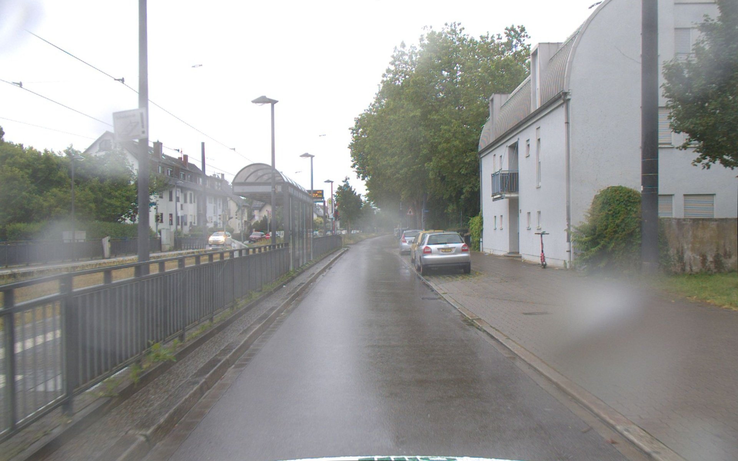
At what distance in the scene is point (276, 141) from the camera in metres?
16.1

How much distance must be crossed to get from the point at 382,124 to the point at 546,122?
2539 cm

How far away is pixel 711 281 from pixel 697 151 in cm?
329

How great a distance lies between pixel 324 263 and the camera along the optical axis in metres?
26.2

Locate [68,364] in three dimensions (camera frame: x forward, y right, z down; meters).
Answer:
(4.31, -2.12, 0.91)

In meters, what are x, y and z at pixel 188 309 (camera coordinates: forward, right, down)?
(7.35, -2.21, 0.93)

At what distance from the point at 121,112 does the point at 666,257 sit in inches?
579

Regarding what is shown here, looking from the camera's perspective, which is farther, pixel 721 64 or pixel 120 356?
pixel 721 64

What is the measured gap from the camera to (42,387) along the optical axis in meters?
3.91

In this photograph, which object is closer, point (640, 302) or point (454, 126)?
point (640, 302)

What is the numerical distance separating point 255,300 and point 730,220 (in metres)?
12.9

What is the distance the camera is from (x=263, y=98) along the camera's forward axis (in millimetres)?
16064

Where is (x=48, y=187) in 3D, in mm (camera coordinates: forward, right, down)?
(44741, -23565, -2676)

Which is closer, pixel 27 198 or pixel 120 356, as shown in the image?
pixel 120 356

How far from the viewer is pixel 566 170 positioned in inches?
839

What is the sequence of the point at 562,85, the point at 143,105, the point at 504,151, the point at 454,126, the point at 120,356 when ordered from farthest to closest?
1. the point at 454,126
2. the point at 504,151
3. the point at 562,85
4. the point at 143,105
5. the point at 120,356

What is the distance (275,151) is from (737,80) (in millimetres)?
10518

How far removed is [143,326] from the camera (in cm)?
575

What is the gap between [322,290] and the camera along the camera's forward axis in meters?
16.0

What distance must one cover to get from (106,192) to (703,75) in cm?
4465

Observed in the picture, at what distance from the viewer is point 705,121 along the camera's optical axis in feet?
42.1

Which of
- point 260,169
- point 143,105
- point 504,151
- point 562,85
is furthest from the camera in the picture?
point 504,151

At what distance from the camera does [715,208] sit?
815 inches
